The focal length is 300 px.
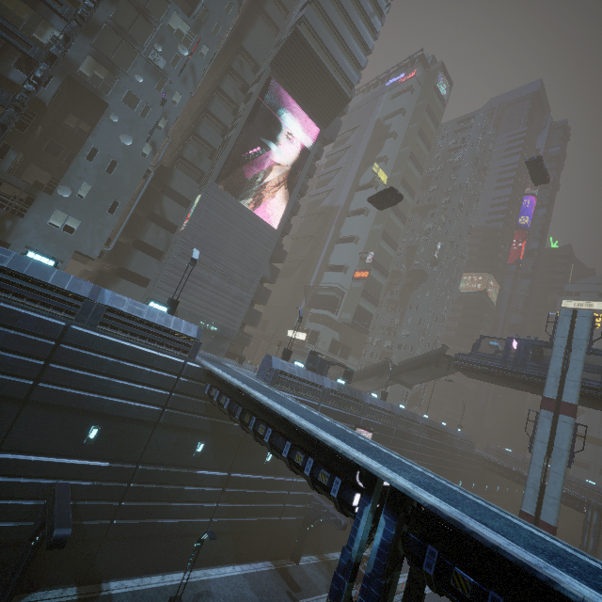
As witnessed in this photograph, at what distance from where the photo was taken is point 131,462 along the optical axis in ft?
54.3

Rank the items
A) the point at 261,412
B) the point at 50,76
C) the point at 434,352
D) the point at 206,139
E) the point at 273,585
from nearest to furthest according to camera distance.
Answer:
the point at 261,412 → the point at 273,585 → the point at 50,76 → the point at 206,139 → the point at 434,352

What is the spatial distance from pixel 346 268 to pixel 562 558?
48.9m

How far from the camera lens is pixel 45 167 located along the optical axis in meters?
26.1

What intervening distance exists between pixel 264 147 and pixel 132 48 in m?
27.2

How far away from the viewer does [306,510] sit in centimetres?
2455

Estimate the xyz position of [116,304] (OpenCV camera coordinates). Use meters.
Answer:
(-9.73, 0.17, 15.84)

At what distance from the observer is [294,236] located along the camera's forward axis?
70.4m

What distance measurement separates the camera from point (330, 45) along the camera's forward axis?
1314 inches

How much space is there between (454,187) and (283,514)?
72.7m

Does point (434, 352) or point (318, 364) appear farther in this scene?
point (434, 352)

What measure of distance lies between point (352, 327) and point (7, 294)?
47.0 metres

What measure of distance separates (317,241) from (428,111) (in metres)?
34.9

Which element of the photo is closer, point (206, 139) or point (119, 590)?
point (119, 590)

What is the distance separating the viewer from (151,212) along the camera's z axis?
29.1 metres

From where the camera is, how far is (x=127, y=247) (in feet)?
90.9

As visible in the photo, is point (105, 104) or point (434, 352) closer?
point (105, 104)

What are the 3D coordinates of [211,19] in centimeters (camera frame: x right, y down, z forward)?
(-882, -2765, 2955)

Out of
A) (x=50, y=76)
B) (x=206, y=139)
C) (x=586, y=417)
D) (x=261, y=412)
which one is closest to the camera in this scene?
(x=261, y=412)

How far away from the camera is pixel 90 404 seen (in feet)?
48.8

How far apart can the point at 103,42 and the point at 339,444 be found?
113 feet

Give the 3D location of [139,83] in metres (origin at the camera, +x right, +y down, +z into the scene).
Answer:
(-14.01, -18.91, 26.14)

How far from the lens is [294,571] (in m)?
22.6
